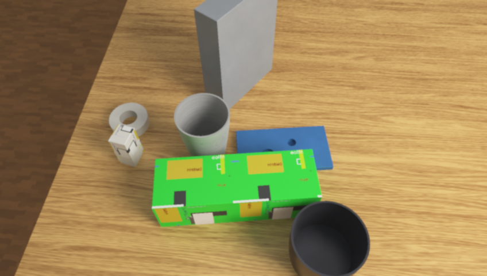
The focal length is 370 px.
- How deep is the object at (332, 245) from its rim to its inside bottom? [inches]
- 2.8 inches.
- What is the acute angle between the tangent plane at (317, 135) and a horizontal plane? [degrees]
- 0 degrees.
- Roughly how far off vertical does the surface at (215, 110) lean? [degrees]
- 6 degrees.
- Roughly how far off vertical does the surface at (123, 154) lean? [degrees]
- 0 degrees.
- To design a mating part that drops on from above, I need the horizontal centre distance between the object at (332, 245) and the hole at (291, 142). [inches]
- 7.6 inches.
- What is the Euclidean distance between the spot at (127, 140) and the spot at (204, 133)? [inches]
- 5.1 inches.
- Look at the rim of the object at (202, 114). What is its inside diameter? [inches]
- 3.1 inches.
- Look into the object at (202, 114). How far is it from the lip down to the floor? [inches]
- 4.3 inches.
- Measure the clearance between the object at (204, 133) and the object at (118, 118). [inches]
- 3.7 inches.
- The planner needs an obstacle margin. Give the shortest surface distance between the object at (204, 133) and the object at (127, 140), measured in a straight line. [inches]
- 3.0 inches.
